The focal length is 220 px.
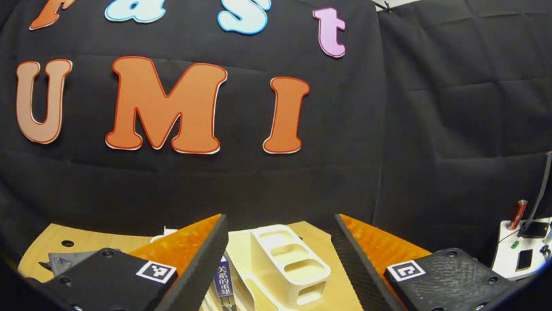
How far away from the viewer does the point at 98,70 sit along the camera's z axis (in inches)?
18.46

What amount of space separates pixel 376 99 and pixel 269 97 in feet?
2.150

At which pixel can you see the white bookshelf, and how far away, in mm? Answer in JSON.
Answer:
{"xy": [287, 270], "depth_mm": 466}

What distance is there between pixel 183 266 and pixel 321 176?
3.022ft

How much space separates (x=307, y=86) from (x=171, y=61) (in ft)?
1.773

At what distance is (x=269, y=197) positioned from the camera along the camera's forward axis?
878 millimetres

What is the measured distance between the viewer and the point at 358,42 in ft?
3.147

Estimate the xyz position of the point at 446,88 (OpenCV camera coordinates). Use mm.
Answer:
(892, -348, 819)

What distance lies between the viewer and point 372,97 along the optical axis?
1048 mm

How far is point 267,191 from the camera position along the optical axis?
0.868m

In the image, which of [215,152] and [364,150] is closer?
[215,152]

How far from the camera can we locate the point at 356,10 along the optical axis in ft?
3.065

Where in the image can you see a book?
(224,289)

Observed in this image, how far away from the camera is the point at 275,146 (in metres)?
0.835

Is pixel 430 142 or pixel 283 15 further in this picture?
pixel 430 142

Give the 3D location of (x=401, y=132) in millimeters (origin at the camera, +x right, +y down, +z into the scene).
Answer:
(684, -120, 1041)

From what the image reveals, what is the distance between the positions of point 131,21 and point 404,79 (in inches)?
53.50

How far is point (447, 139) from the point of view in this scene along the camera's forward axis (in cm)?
82.9
